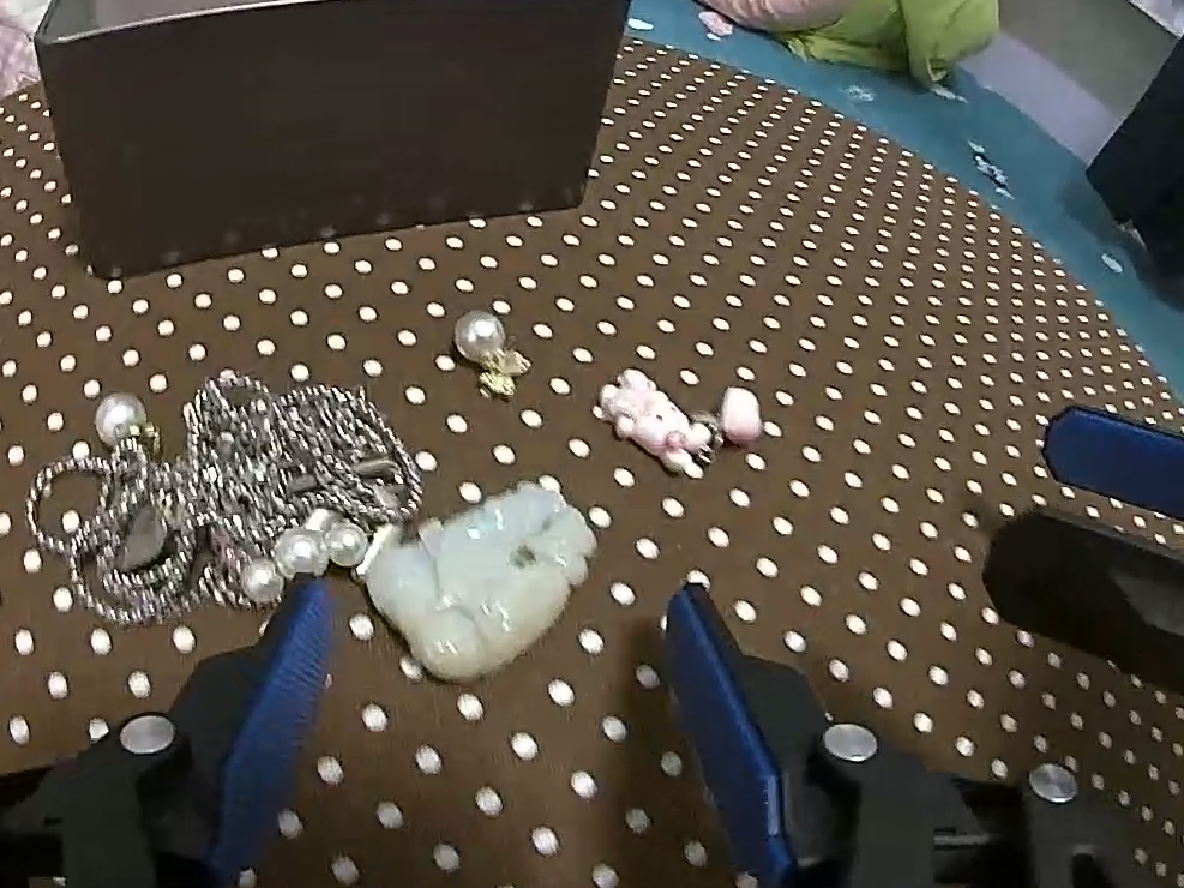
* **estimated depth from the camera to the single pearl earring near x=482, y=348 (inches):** 6
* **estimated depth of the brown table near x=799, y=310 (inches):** 8
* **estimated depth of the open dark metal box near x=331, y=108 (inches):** 6
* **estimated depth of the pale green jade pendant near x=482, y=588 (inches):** 5
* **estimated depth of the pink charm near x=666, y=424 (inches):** 6
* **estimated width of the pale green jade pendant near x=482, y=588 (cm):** 3
